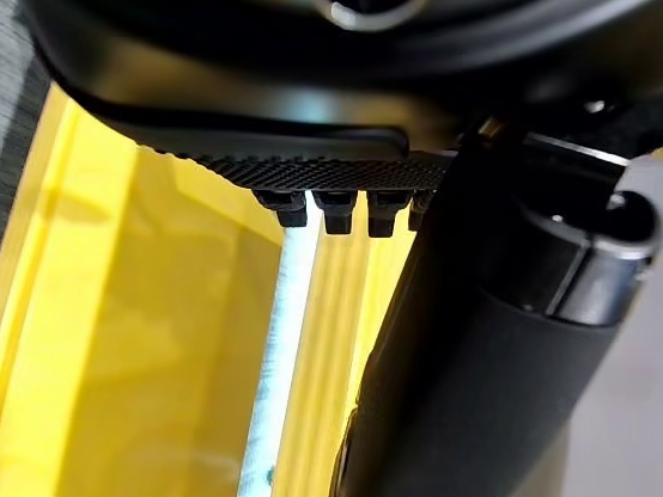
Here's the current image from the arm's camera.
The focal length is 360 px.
(1) Is the gap between the camera and the point at (341, 23) smaller than 2cm?
a: No
b: Yes
Solution: a
(2) Is the gap between the camera and the point at (102, 290) smaller than 89cm?
a: Yes
b: No
Solution: a
(3) Is the gap between the camera and the point at (452, 378) smaller than 9.3cm?
a: No
b: Yes
Solution: b
(4) Is the gap between the camera and the point at (289, 474) smaller than 43cm?
a: Yes
b: No
Solution: a
(5) Is the gap between the camera and the point at (152, 325) smaller than 30cm?
a: No
b: Yes
Solution: a
